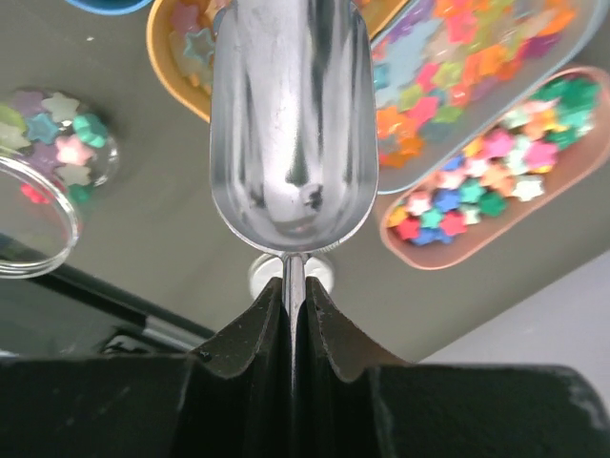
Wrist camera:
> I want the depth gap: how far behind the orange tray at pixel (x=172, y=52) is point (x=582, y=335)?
approx. 21.9cm
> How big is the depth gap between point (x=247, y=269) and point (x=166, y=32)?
approx. 15.6cm
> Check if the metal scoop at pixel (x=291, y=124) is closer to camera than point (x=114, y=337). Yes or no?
yes
